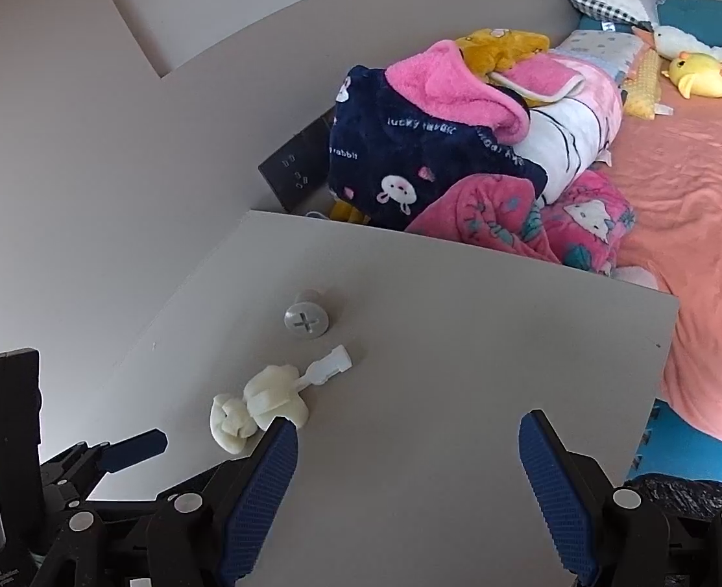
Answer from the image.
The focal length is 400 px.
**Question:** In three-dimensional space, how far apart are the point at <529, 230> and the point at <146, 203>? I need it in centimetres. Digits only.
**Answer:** 43.7

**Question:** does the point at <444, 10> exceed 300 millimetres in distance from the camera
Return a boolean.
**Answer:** True

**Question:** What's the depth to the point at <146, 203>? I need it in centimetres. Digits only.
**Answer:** 41.8

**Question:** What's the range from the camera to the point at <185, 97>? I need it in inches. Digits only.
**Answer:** 16.1

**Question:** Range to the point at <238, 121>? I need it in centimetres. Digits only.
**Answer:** 47.1

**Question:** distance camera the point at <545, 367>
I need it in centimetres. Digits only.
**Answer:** 20.3

